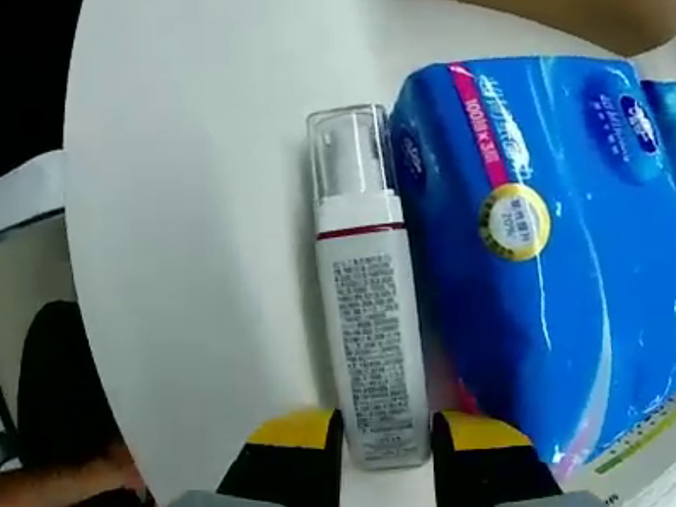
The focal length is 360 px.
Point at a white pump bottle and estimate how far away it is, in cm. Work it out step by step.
Position in the image: (369, 287)
Edge pixels: (322, 295), (413, 282)
Size in pixels = √((413 - 322)² + (295 - 282)²) = 92 px
True size ≈ 2.7 cm
Distance = focal length × true size / size in pixels = 360 × 2.7 / 92 = 10.6 cm
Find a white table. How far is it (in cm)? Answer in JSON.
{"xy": [210, 91], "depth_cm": 12.9}
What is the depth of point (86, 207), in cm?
11.9
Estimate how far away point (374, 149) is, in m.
0.106
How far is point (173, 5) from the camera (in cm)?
12.6
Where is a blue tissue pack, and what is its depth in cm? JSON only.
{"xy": [577, 236], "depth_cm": 8.4}
